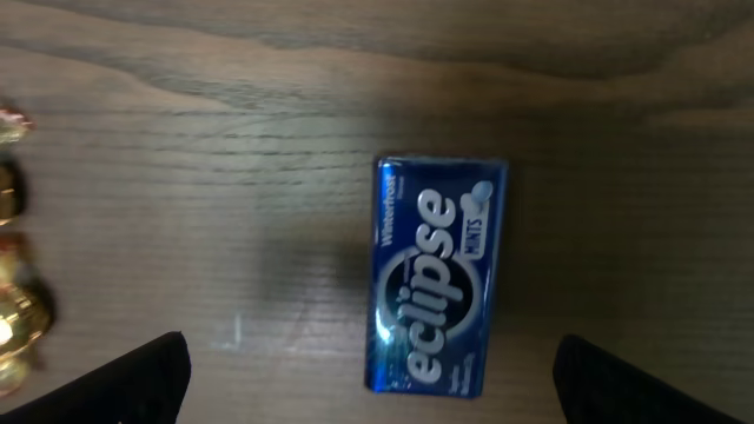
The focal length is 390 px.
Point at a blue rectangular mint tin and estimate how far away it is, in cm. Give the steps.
Position in the image: (438, 289)
Edge pixels: (425, 393), (441, 159)
Size in the image = sqrt((441 - 425)**2 + (393 - 159)**2) = 235 px
Real size ~ 7.6 cm
Depth = focal length * real size / size in the image = 390 * 7.6 / 235 = 12.6 cm
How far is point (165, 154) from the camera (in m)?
0.135
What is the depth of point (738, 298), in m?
0.138
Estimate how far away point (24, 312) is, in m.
0.140
